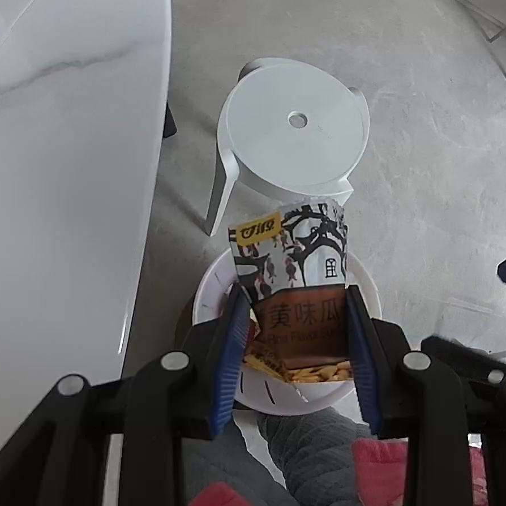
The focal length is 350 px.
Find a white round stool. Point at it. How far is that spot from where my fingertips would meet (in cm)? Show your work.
Where the fingertips would meet: at (291, 306), depth ≈ 13.1 cm
White round stool: at (292, 128), depth ≈ 61.6 cm
Forward = object depth − fingertip depth = 61.6 − 13.1 = 48.5 cm
Right of the fingertips ≈ 0.0 cm
Down from the fingertips ≈ -19.3 cm
Total distance = √(forward² + right² + down²) = √(48.5² + 0.0² + (-19.3)²) = 52.2 cm
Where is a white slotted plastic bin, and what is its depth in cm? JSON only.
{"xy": [264, 394], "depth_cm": 45.5}
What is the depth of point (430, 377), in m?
0.07
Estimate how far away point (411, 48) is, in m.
1.34
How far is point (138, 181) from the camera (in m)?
0.22
